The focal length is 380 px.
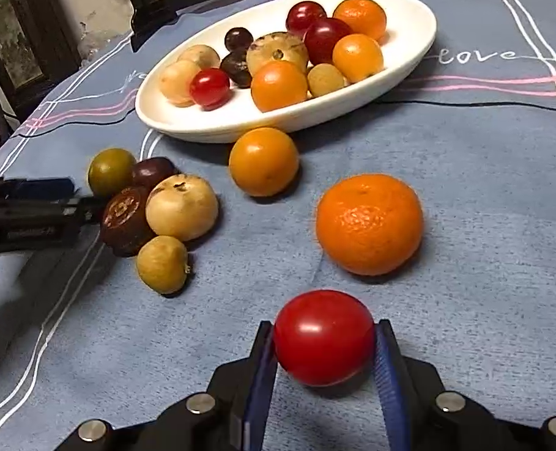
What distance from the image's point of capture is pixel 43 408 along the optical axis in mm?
161

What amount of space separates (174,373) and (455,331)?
4.73 inches

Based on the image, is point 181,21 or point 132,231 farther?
point 181,21

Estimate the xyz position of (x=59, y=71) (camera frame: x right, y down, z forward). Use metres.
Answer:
(-0.997, -0.683, 1.376)

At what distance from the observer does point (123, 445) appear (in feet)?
0.222

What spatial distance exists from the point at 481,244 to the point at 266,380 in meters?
0.110

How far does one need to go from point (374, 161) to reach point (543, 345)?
130 mm

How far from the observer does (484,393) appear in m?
0.108

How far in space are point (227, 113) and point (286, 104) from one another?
6.6 cm

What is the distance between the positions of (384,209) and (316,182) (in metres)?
0.072

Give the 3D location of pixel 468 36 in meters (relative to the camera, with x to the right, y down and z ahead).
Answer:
(0.155, -0.163, 0.259)

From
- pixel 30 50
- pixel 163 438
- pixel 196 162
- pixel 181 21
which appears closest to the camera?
pixel 163 438

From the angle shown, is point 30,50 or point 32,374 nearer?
point 32,374

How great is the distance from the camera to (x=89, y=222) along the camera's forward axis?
220 millimetres

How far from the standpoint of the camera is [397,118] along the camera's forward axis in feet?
0.709

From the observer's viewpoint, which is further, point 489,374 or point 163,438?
point 489,374

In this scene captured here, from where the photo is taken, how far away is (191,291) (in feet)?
0.595

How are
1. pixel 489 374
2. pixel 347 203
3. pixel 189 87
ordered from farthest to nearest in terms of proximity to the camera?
pixel 189 87 → pixel 347 203 → pixel 489 374

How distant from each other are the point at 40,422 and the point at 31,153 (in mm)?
366

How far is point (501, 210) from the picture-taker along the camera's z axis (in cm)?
15.3

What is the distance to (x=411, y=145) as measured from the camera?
197 millimetres

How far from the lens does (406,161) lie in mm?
192

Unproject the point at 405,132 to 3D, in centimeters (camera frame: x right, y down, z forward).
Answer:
(7.3, -5.5, 20.5)
